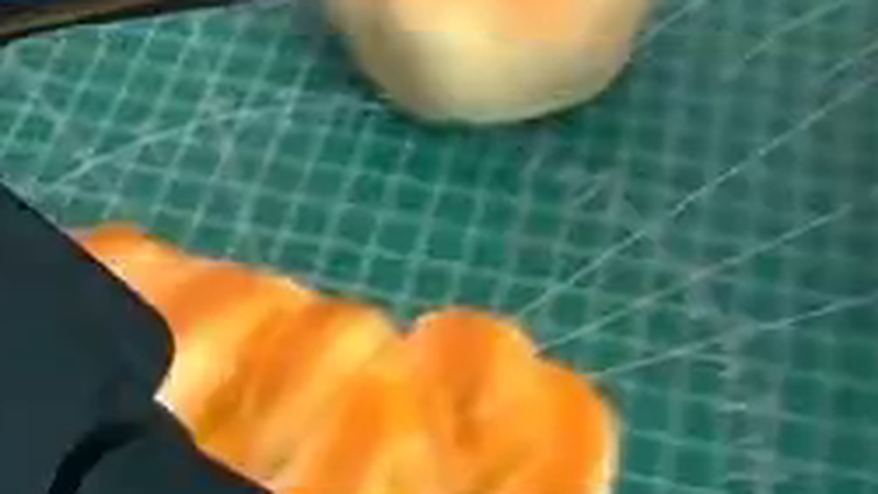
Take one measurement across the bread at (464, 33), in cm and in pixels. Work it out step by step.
Actual size ~ 6.5 cm
Endpoints: (341, 33), (638, 33)
Size in the image = 638 - 341 = 297 px
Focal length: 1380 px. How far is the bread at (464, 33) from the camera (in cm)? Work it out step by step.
Depth = focal length * actual size / size in the image = 1380 * 6.5 / 297 = 30.2 cm
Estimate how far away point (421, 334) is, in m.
0.240
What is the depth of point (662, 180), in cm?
30.6
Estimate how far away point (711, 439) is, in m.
0.268
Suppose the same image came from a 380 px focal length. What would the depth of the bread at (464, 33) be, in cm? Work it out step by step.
Depth = focal length * actual size / size in the image = 380 * 6.5 / 297 = 8.3 cm
